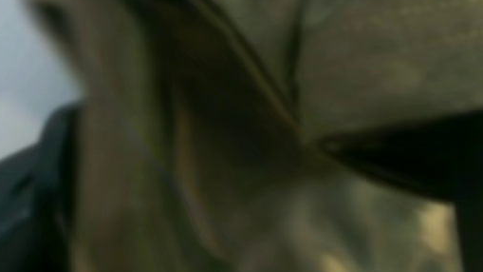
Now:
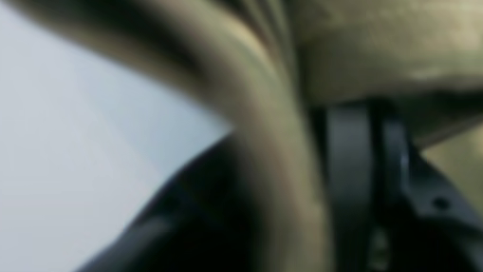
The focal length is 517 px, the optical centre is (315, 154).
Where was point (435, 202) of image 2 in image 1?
on the gripper
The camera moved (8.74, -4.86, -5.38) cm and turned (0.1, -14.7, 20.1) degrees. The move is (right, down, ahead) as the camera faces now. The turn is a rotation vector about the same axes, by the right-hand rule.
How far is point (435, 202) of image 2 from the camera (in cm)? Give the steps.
Same point in image 1: it moves with the camera, so can't triangulate
Estimated depth ≈ 8.8 cm
